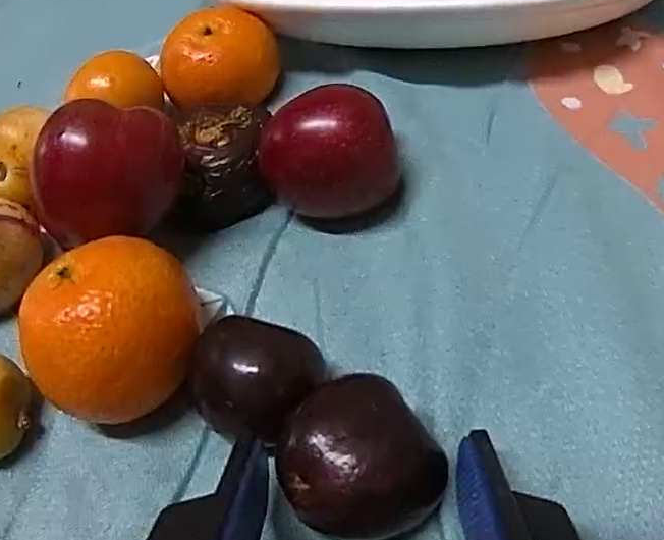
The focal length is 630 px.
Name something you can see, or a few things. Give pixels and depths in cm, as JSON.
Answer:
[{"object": "big orange", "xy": [108, 328], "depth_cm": 12.8}, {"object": "teal tablecloth", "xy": [574, 289], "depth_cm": 14.8}, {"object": "dark plum", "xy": [362, 457], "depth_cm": 11.1}]

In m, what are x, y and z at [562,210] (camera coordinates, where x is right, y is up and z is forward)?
(0.064, 0.017, 0.166)

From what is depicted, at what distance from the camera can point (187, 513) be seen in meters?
0.090

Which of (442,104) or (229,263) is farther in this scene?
(442,104)

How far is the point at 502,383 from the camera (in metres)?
0.135

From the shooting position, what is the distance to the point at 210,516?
0.089 m

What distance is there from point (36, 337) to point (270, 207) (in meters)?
0.082

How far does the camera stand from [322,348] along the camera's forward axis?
151 mm

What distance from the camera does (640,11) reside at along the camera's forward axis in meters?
0.233

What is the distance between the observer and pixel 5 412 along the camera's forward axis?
0.471 feet

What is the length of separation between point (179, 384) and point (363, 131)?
0.078 m

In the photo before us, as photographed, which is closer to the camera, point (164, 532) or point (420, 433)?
point (164, 532)

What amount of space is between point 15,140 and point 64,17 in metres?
0.192

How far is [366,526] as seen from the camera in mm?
110

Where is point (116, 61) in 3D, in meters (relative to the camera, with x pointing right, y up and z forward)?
(-0.078, 0.075, 0.208)

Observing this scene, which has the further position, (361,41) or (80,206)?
(361,41)

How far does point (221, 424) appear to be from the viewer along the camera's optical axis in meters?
0.133

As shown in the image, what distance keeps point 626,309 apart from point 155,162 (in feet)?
0.406
